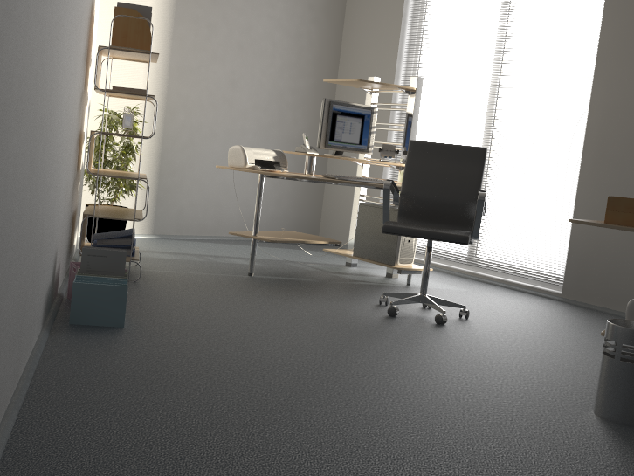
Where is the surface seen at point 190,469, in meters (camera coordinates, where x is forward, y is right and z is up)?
(2.10, -0.34, -0.63)

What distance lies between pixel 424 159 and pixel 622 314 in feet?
6.22

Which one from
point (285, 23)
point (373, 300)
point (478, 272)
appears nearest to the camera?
point (373, 300)

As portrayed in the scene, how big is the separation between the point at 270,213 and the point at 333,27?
1.97m

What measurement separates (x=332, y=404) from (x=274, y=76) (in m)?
5.05

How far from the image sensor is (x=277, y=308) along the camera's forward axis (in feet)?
14.4

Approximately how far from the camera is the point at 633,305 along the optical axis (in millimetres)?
3380

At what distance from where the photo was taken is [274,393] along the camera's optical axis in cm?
285

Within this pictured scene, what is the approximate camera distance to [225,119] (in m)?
7.07

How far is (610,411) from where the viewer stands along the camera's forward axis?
10.0 ft

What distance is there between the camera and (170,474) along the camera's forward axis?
2049 millimetres

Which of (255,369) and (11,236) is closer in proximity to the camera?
(11,236)

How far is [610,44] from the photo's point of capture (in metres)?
5.70

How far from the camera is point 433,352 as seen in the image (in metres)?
3.81

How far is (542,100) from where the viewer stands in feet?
20.7

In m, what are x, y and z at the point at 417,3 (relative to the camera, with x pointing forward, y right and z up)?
(7.27, 0.94, 2.19)

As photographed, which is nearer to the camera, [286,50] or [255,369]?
[255,369]

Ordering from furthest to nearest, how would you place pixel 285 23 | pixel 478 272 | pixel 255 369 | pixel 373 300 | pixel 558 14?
pixel 285 23
pixel 478 272
pixel 558 14
pixel 373 300
pixel 255 369

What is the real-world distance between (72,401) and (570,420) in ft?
5.98

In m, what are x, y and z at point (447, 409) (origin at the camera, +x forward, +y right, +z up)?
(2.94, 0.48, -0.64)

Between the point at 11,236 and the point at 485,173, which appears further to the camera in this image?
the point at 485,173

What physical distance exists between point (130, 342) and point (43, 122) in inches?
44.8

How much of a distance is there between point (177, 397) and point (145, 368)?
0.34 meters
